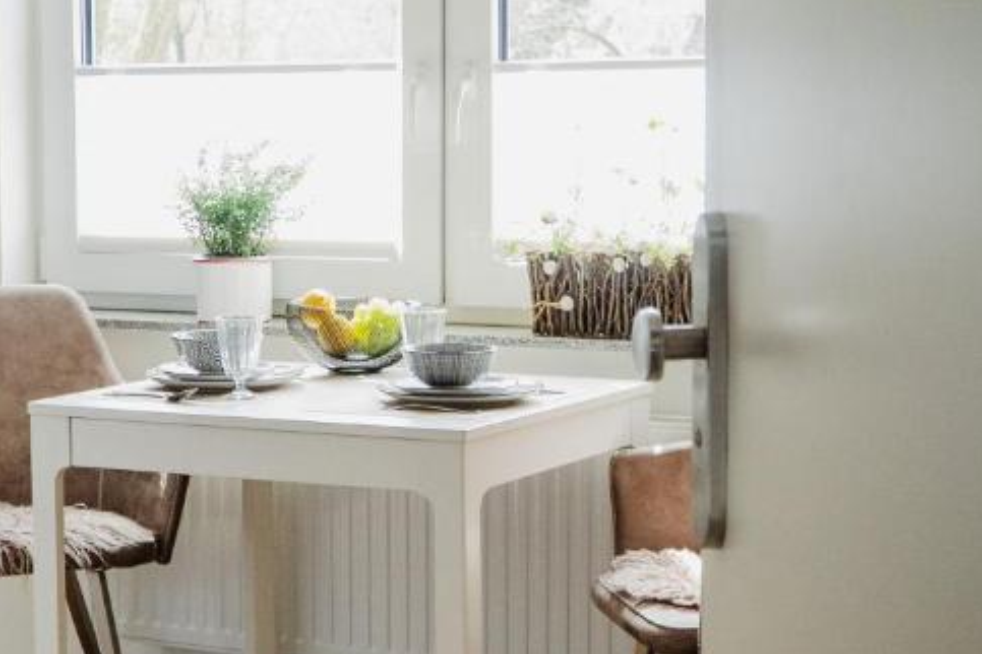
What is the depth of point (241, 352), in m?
3.680
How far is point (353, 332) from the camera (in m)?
3.904
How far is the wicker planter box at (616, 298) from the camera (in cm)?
380.9
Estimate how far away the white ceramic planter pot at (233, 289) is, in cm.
406.6
